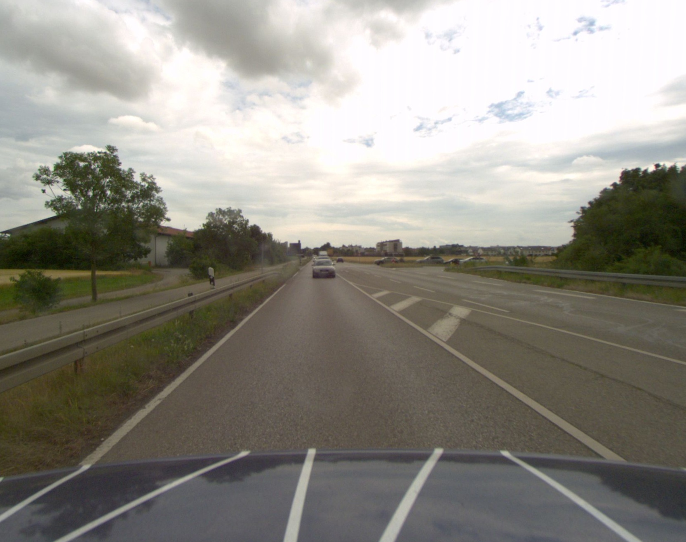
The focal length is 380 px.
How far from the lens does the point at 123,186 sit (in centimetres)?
1501

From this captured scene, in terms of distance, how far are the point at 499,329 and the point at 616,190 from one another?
32989mm

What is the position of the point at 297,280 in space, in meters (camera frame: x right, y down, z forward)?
(-3.47, 0.68, 26.81)

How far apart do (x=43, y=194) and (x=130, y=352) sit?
12.5 metres

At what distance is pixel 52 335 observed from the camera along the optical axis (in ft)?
28.1

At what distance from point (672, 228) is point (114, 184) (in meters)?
27.7

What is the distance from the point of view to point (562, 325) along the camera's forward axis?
8.75m

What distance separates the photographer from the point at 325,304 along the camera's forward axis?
13193 millimetres

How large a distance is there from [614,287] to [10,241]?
65.7m

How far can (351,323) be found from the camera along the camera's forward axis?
9568 millimetres

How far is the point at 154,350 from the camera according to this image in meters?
5.90

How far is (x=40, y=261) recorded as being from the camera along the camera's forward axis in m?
49.3

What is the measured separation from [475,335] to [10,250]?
61909mm

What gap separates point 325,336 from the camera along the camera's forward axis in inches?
312

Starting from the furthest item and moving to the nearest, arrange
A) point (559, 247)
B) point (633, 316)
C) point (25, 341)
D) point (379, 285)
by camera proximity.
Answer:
point (559, 247) → point (379, 285) → point (633, 316) → point (25, 341)

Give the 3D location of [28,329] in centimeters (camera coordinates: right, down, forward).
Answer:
(-833, 156, 923)

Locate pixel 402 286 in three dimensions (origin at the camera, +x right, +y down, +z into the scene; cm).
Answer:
(298, 81, 2012)

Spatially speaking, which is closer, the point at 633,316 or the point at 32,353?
the point at 32,353

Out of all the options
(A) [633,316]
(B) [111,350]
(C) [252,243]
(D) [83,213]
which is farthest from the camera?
(C) [252,243]

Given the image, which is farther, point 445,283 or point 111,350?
point 445,283

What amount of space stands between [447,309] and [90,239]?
13394mm

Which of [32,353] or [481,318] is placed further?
[481,318]

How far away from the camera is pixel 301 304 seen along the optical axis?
1329 cm
